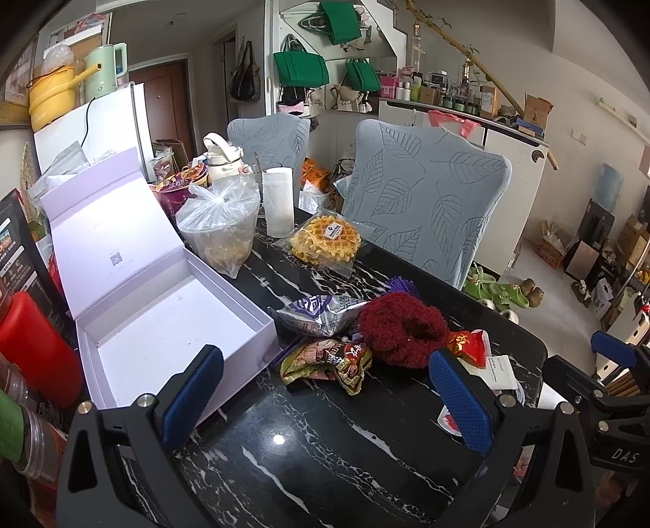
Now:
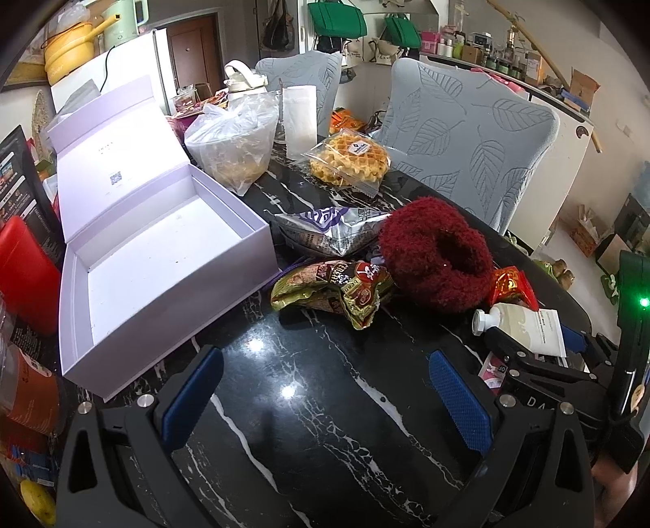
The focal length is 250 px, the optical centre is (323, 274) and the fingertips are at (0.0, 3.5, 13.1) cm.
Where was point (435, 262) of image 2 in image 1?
[401, 339]
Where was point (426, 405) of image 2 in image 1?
[408, 436]
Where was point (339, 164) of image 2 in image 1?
[318, 249]
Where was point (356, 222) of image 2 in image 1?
[339, 309]
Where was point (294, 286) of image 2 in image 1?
[299, 366]
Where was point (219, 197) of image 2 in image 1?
[220, 285]
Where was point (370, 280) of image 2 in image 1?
[355, 357]
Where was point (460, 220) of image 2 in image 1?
[419, 306]
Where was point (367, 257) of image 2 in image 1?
[349, 333]
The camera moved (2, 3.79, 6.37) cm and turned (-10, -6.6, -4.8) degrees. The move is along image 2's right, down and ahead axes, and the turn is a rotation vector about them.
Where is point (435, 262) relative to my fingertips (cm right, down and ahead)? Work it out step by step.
Same point in image 1: (401, 339)
Lens distortion: too large to triangulate
Depth by eye ≈ 15.8 cm
Right of the camera ≈ 7.6 cm
Down from the camera ≈ -0.8 cm
From the fingertips = (right, down, depth) − fingertips = (7.6, -0.8, 15.8) − (0.0, 3.5, 13.1) = (7.6, -4.3, 2.7) cm
Between the fingers? no
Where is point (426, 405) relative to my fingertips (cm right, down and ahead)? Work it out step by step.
Same point in image 1: (408, 436)
Lens distortion: too large to triangulate
Depth by eye ≈ 15.4 cm
Right of the camera ≈ 7.5 cm
Down from the camera ≈ 9.5 cm
From the fingertips = (right, down, depth) − fingertips = (7.5, 9.5, 15.4) − (0.0, 3.5, 13.1) = (7.5, 6.0, 2.3) cm
Between the fingers? no
